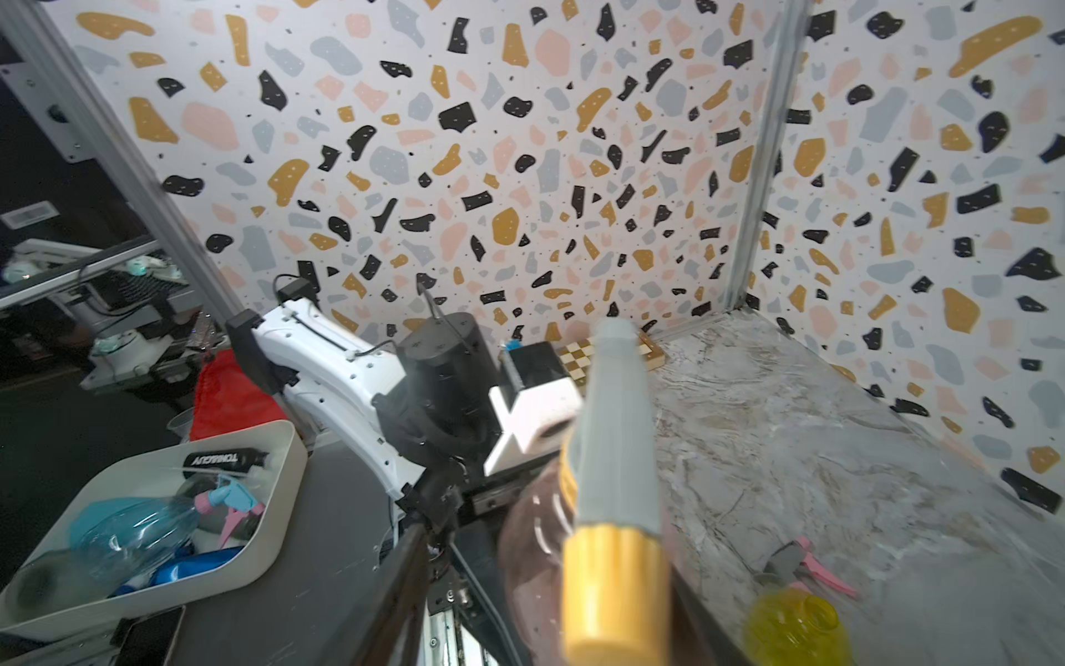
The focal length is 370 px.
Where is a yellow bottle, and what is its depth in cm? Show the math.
Pixel: (793, 632)
Edges: (745, 626), (842, 626)
Apparent size = 842 - 745 = 97 px
Actual size ≈ 9.6 cm
Distance from the camera = focal length · actual size / apparent size = 370 · 9.6 / 97 = 36.6 cm
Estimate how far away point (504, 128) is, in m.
0.617
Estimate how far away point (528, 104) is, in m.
0.609
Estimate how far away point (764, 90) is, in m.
0.689
